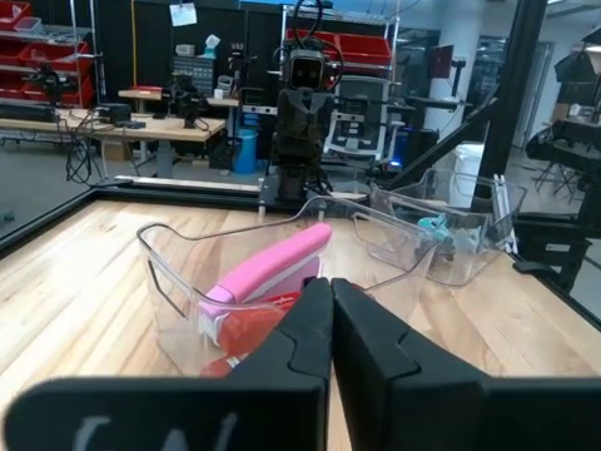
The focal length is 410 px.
From the viewpoint of this photo, the spot at pixel <93, 124> is 78 in away.
Seen from the camera, of the spot at pixel <25, 306> and the spot at pixel <63, 233> the further one is the spot at pixel <63, 233>.
The spot at pixel <212, 242> appears at a camera distance of 24 in.
The depth of the spot at pixel <420, 125> is 153 in.
The distance between the lens and the spot at pixel <471, 36> is 155 in.
Measured point to point, the spot at pixel <93, 124> and the spot at pixel <63, 233> are 64 in apart.
Relative to the camera, the spot at pixel <380, 247> sits at a depth of 26 in.
The real-world distance between the spot at pixel <420, 125> and the spot at pixel <212, 242> is approximately 143 in.
